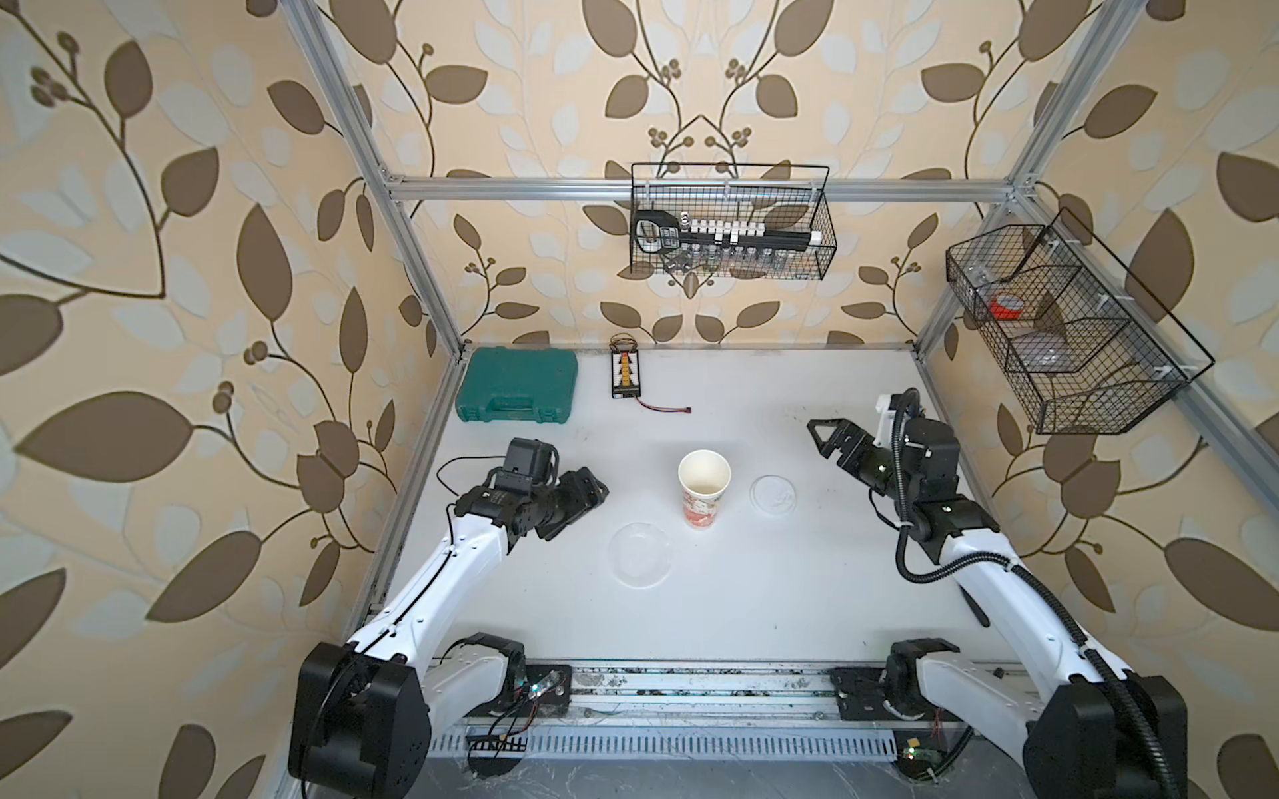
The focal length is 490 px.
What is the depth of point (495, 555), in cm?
55.9
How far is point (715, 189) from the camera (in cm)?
92.3
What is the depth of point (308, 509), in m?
0.772
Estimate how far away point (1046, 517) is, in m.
0.881
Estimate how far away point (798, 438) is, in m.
1.083
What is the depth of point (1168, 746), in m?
0.392
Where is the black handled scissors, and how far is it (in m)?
(663, 219), 0.820 m
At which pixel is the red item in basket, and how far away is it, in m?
(1001, 311), 0.831 m
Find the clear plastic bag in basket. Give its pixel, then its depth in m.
(1038, 350), 0.810 m
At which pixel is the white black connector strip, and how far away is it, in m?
(707, 229), 0.830 m
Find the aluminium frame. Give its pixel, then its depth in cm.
(1249, 441), 55.6 cm
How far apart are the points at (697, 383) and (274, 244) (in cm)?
83.4
